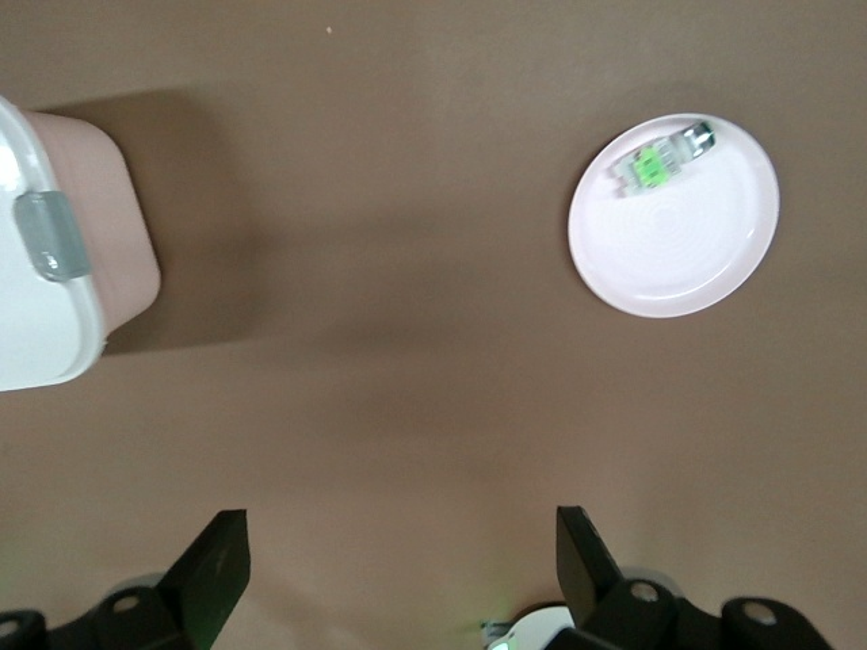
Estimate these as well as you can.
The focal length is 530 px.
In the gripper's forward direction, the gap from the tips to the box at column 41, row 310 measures 10.0 inches.
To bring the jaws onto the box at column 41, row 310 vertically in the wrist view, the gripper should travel 1.7 inches up.
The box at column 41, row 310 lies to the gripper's left.
